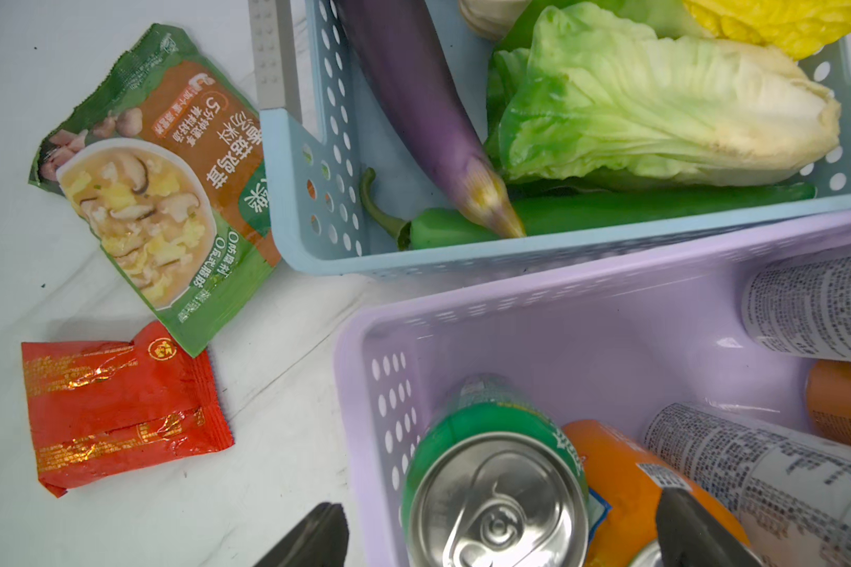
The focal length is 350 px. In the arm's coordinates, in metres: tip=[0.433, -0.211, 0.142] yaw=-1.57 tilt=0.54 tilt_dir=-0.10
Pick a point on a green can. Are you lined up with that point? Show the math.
Green can: pixel (493, 501)
Where the gripper would land: (475, 499)
Error right in the image: about 0.005 m
Error up in the image: about 0.000 m
Image right, in the arm's axes = (cos(yaw), sin(yaw)) = (cos(-1.57), sin(-1.57)) = (0.001, -1.000)
Image up, in the arm's axes = (-sin(yaw), cos(yaw)) = (1.000, 0.001)
Move = error right * image right + error up * image up = 0.005 * (0.001, -1.000) + 0.000 * (1.000, 0.001) = (0.000, -0.005) m
Target = tip + move = (0.433, -0.211) + (0.000, -0.005) = (0.433, -0.216) m
Length of the move = sqrt(0.000^2 + (-0.005)^2) = 0.005 m
Lined up (within 0.02 m)? 0.005 < 0.02, so yes
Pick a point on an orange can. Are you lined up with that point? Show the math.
Orange can: pixel (629, 475)
Where the gripper would land: (475, 499)
Error right in the image: about 0.060 m
Error up in the image: about -0.005 m, ignoring height (the point only appears above the landing spot because of the viewpoint)
Image right, in the arm's axes = (cos(yaw), sin(yaw)) = (cos(-1.57), sin(-1.57)) = (0.001, -1.000)
Image up, in the arm's axes = (-sin(yaw), cos(yaw)) = (1.000, 0.001)
Move = error right * image right + error up * image up = 0.060 * (0.001, -1.000) + (-0.005) * (1.000, 0.001) = (-0.005, -0.060) m
Target = tip + move = (0.433, -0.211) + (-0.005, -0.060) = (0.428, -0.271) m
Length of the move = sqrt((-0.005)^2 + (-0.060)^2) = 0.060 m
Lined up (within 0.02 m)? 0.060 >= 0.02, so no
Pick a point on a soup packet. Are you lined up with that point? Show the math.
Soup packet: pixel (152, 160)
Where the gripper would land: (475, 499)
Error right in the image: about -0.179 m
Error up in the image: about 0.140 m
Image right, in the arm's axes = (cos(yaw), sin(yaw)) = (cos(-1.57), sin(-1.57)) = (0.001, -1.000)
Image up, in the arm's axes = (-sin(yaw), cos(yaw)) = (1.000, 0.001)
Move = error right * image right + error up * image up = -0.179 * (0.001, -1.000) + 0.140 * (1.000, 0.001) = (0.140, 0.179) m
Target = tip + move = (0.433, -0.211) + (0.140, 0.179) = (0.573, -0.032) m
Length of the move = sqrt(0.140^2 + 0.179^2) = 0.227 m
Lined up (within 0.02 m)? 0.227 >= 0.02, so no
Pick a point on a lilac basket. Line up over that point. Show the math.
Lilac basket: pixel (619, 336)
Where the gripper would land: (475, 499)
Error right in the image: about 0.095 m
Error up in the image: about 0.045 m
Image right, in the arm's axes = (cos(yaw), sin(yaw)) = (cos(-1.57), sin(-1.57)) = (0.001, -1.000)
Image up, in the arm's axes = (-sin(yaw), cos(yaw)) = (1.000, 0.001)
Move = error right * image right + error up * image up = 0.095 * (0.001, -1.000) + 0.045 * (1.000, 0.001) = (0.045, -0.095) m
Target = tip + move = (0.433, -0.211) + (0.045, -0.095) = (0.478, -0.306) m
Length of the move = sqrt(0.045^2 + (-0.095)^2) = 0.105 m
Lined up to begin with (within 0.02 m)? 0.105 >= 0.02, so no
